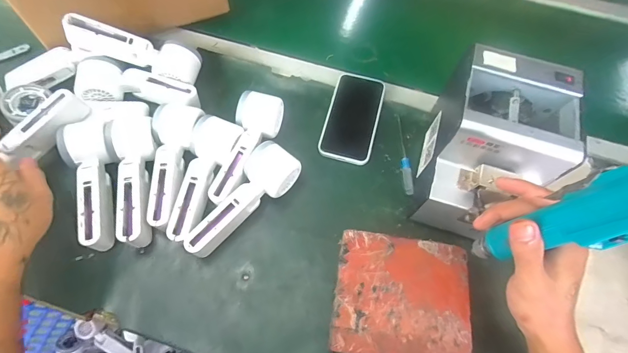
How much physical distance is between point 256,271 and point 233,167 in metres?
0.132

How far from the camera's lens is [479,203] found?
0.379 metres

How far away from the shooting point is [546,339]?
31.1 centimetres

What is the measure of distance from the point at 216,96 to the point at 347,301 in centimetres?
36.4

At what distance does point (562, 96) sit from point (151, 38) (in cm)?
60.3

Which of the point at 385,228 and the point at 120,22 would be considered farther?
the point at 120,22

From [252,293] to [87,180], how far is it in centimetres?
23.9

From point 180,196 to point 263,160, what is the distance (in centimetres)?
10.9

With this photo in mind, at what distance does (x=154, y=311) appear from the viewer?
38.8 centimetres

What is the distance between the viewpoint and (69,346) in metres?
0.887

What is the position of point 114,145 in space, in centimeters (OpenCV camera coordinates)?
(-24.8, -3.9, 42.7)

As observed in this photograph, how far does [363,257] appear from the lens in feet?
1.275

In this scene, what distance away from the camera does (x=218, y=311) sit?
1.293 ft

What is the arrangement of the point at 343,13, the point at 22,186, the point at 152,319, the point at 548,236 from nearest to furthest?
1. the point at 548,236
2. the point at 22,186
3. the point at 152,319
4. the point at 343,13

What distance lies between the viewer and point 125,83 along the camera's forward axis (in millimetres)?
485

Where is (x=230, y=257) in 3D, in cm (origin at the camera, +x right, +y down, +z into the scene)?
(-10.3, 10.0, 42.2)

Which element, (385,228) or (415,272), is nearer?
(415,272)

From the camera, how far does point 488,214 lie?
34.8 centimetres

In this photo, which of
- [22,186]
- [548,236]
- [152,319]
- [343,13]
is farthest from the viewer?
[343,13]

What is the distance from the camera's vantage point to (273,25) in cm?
126.0

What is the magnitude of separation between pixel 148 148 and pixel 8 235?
17.3 cm

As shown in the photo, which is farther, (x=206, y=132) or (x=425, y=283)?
(x=206, y=132)

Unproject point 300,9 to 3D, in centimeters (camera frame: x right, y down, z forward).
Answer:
(-4.6, -57.9, 118.4)
